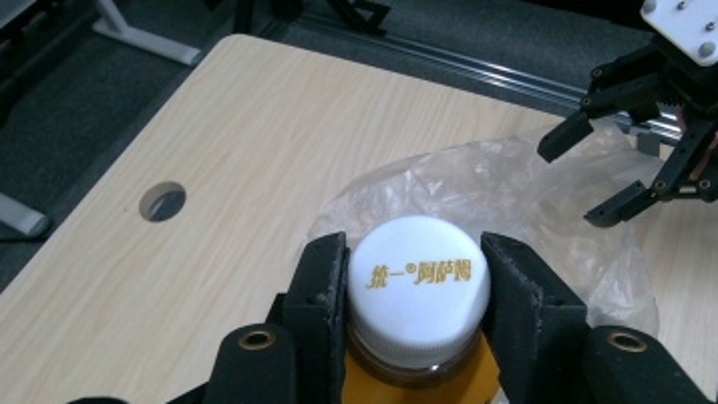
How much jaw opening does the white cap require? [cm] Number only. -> 2.7
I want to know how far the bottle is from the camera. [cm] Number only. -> 9.1
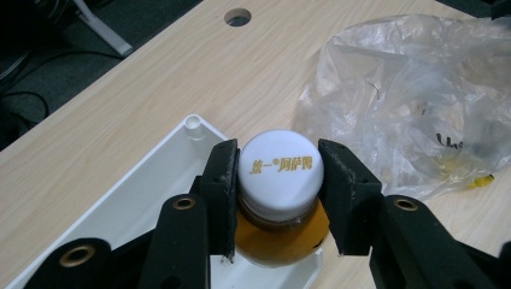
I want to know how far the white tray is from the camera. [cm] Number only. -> 29.5
